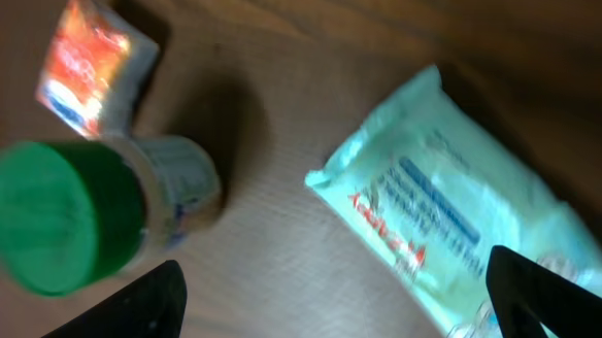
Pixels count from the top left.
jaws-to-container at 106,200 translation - left 0.089 metres, up 0.001 metres, forward 0.043 metres
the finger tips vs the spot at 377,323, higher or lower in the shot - higher
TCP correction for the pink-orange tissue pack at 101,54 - left 0.131 metres, up 0.048 metres
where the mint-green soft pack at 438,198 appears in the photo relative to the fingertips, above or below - above
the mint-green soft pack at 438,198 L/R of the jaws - right
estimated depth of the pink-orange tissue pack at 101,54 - 0.191 metres
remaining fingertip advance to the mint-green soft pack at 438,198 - 0.054 metres
